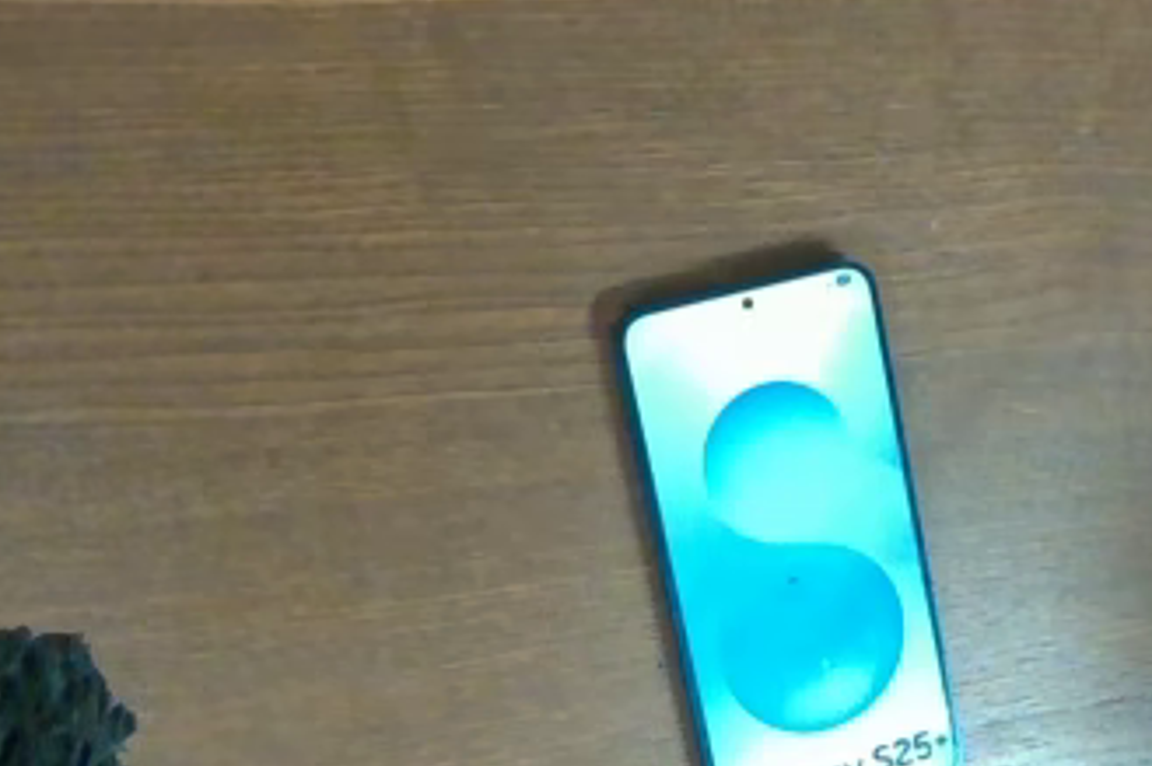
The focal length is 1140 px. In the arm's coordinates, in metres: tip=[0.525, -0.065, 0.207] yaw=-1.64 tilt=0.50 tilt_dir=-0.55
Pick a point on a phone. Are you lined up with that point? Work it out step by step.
Phone: pixel (758, 362)
Where the gripper would land: (454, 402)
Offset right in the picture: about 0.082 m
Offset up in the picture: about 0.010 m
Picture right, in the arm's axes = (cos(yaw), sin(yaw)) = (cos(-1.64), sin(-1.64)) = (-0.069, -0.998)
Picture up, in the arm's axes = (-sin(yaw), cos(yaw)) = (0.998, -0.069)
Move = offset right * picture right + offset up * picture up = 0.082 * (-0.069, -0.998) + 0.010 * (0.998, -0.069) = (0.004, -0.083) m
Goal = tip + move = (0.525, -0.065) + (0.004, -0.083) = (0.529, -0.148) m
Distance to move = sqrt(0.004^2 + (-0.083)^2) = 0.083 m
Lined up (within 0.02 m)? 0.083 >= 0.02, so no
